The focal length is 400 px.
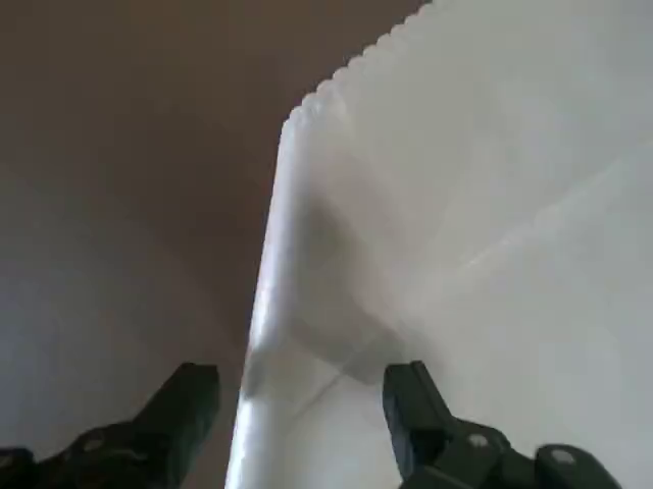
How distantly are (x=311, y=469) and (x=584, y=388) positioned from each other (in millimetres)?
121

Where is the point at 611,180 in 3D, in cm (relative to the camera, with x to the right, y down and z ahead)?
(10.6, -2.5, 14.6)

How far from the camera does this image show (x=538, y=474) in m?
0.088

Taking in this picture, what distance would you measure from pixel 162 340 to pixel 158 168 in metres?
0.071

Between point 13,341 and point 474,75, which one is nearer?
point 474,75

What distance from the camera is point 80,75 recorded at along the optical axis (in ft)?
0.469

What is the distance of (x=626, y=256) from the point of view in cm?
15.3

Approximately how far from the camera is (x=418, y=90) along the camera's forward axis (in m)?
0.141

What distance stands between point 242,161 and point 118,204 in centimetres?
5.2

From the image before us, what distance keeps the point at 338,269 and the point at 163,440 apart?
84 mm

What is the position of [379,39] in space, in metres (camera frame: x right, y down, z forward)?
(0.017, -0.074, 0.138)

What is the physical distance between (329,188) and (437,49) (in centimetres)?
6.2

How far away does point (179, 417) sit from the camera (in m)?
0.102

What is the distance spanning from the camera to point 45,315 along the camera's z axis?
16.4 cm

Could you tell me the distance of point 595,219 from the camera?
0.150 metres

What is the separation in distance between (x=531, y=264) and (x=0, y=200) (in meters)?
0.210

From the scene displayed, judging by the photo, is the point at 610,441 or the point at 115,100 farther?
the point at 610,441

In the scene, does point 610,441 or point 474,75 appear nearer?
point 474,75

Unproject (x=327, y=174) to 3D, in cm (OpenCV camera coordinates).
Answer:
(-0.1, -2.8, 14.7)

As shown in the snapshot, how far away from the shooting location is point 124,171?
0.150m

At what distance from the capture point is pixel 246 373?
0.166 meters
